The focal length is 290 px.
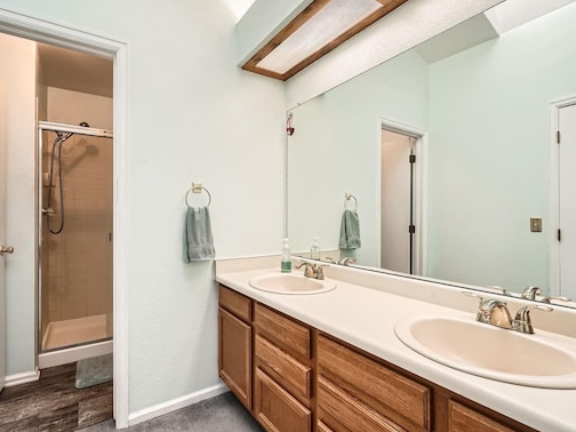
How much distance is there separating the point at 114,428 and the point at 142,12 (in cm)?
229

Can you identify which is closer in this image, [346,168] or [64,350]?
[346,168]

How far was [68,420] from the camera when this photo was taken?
1.56m

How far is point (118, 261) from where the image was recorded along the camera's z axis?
4.96ft

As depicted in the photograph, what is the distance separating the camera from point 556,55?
1070mm

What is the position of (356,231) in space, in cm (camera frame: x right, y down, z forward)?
(39, 9, 179)

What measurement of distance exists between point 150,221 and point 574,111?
1.83 m

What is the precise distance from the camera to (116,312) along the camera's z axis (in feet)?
5.03

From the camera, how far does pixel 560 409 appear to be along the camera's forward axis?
630 mm

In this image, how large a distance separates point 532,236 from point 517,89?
1.76 feet

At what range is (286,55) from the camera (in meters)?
1.84

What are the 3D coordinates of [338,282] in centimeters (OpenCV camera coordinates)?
(28, 38, 173)

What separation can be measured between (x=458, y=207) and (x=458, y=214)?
0.10ft

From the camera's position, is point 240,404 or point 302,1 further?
point 240,404

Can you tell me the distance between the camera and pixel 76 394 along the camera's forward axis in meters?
1.79

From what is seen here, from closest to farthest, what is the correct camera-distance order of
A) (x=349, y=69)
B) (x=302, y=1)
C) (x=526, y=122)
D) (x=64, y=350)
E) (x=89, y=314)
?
(x=526, y=122) → (x=302, y=1) → (x=349, y=69) → (x=64, y=350) → (x=89, y=314)

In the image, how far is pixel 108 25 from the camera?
1.44 metres

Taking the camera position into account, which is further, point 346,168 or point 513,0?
point 346,168

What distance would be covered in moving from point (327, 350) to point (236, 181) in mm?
1195

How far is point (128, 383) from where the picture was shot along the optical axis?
1557 mm

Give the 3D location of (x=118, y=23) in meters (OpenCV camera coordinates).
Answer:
(-0.91, -1.03, 1.47)

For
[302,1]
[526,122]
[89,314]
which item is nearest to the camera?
[526,122]

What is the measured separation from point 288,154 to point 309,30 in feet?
2.62
